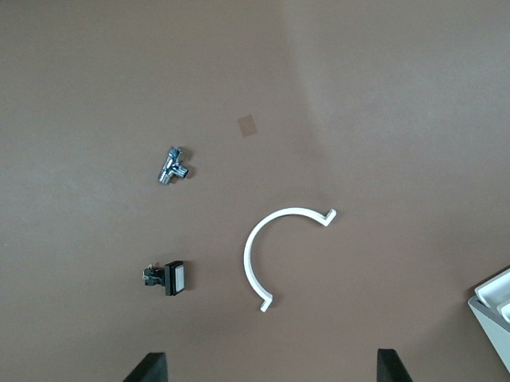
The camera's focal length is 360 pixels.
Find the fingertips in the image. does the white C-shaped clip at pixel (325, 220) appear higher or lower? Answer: In the image, the white C-shaped clip at pixel (325, 220) appears higher than the fingertips.
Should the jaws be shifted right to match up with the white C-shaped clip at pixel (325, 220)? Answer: Yes.
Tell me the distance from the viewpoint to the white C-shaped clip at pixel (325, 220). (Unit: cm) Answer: Roughly 55.8cm from the viewpoint.
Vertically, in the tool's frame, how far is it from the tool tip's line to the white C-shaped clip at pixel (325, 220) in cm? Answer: I'd say 3.3cm up.
